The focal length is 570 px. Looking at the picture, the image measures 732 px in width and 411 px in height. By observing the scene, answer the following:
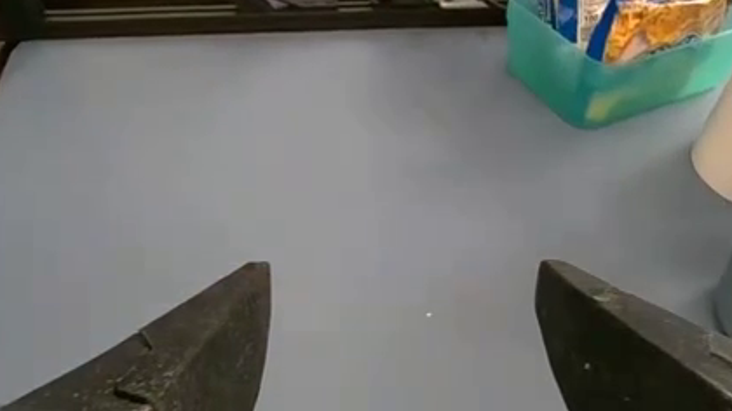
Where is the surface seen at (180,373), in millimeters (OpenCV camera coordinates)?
(-21, 19, 65)

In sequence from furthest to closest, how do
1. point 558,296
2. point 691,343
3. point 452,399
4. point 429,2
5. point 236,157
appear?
point 429,2
point 236,157
point 452,399
point 558,296
point 691,343

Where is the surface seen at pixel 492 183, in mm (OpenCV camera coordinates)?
(91, -16, 410)

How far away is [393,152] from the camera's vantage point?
0.431 meters

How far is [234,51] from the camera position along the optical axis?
0.523m

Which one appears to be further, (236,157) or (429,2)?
(429,2)

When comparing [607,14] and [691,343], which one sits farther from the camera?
[607,14]

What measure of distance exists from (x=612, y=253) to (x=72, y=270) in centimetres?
34.3

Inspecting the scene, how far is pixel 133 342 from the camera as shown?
2.87 inches

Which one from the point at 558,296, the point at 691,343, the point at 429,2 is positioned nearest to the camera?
the point at 691,343

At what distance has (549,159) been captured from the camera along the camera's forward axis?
42.9 cm

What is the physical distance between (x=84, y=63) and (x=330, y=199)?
0.281 m

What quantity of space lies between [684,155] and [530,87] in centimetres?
13.1

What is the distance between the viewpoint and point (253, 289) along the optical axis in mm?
92

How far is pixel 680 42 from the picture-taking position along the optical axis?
416 millimetres

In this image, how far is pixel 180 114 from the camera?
459mm

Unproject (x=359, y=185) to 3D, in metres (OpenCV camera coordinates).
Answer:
(-0.004, -0.015, 0.407)

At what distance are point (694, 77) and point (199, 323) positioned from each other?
0.492 metres

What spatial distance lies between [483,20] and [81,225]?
15.97 inches

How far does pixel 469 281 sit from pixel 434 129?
14.5cm

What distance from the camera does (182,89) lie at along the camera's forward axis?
18.93 inches

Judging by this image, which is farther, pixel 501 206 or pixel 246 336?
pixel 501 206

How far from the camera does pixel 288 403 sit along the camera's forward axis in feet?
0.979
